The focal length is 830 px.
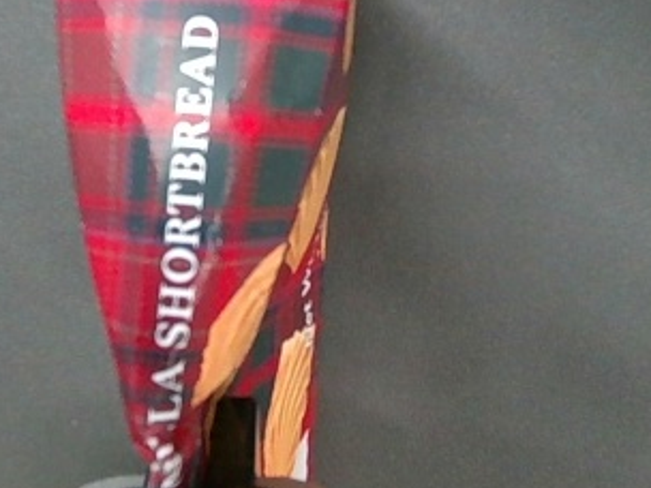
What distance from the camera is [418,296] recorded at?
0.711 feet

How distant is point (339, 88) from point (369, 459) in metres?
0.141

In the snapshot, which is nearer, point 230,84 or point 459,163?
point 230,84

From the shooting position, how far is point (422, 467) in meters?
0.226

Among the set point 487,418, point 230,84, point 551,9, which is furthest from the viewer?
point 487,418

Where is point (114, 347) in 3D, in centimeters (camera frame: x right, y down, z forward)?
(-2.6, 1.3, 10.4)

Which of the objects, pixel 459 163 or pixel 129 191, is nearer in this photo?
pixel 129 191

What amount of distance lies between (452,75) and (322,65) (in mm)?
111

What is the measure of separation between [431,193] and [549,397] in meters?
0.061

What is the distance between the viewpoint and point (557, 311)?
0.713ft

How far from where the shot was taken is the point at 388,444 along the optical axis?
0.225 metres

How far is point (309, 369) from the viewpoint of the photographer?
0.177 metres

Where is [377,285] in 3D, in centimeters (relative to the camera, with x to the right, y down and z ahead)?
(1.3, 1.0, 21.6)

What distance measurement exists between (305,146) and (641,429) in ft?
0.519

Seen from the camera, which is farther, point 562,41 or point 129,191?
point 562,41

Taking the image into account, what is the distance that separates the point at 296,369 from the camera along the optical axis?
16.6cm

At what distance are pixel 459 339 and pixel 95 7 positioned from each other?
5.79 inches

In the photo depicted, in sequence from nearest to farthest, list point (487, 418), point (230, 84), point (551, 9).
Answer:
point (230, 84)
point (551, 9)
point (487, 418)

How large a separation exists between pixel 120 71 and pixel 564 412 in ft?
0.542

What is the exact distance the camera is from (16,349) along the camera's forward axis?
0.724 feet

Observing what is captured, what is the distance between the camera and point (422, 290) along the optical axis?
0.710 ft

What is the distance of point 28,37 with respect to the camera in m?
0.204

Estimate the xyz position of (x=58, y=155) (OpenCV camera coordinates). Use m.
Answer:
(-0.069, -0.023, 0.210)
